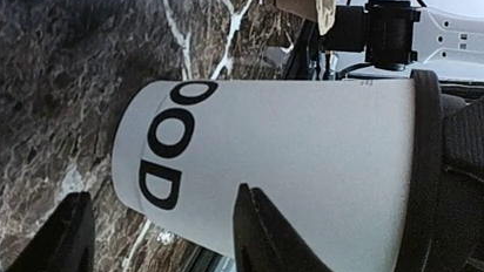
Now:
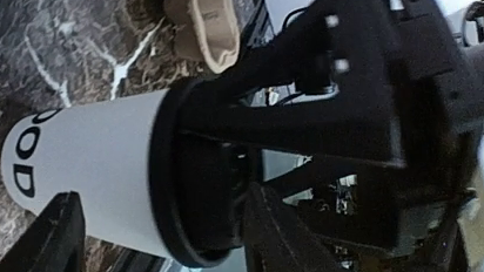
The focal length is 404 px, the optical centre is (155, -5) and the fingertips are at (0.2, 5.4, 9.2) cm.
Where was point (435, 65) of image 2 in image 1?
out of view
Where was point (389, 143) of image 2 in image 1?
out of view
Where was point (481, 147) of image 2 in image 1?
out of view
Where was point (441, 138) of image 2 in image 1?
out of view
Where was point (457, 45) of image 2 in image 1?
out of view
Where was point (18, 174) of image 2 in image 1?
[149, 175]
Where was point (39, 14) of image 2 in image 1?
out of view
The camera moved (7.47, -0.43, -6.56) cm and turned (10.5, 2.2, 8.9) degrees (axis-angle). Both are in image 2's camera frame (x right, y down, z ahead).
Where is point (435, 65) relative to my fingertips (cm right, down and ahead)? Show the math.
Same point in image 1: out of view, so can't triangulate
Depth ≈ 10.3 cm
Right of the camera ≈ 8.7 cm
Down from the camera ≈ 2.1 cm
Offset = (right, down, depth) − fingertips = (8.7, 2.1, 10.3) − (0.2, 5.4, 9.2) = (8.5, -3.3, 1.1) cm
Between the fingers? no
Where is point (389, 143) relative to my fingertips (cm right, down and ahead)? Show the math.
Same point in image 1: out of view, so can't triangulate
Depth ≈ 9.0 cm
Right of the camera ≈ 6.2 cm
Down from the camera ≈ 3.9 cm
Offset = (right, down, depth) − fingertips = (6.2, 3.9, 9.0) − (0.2, 5.4, 9.2) = (6.0, -1.5, -0.2) cm
Between the fingers? no
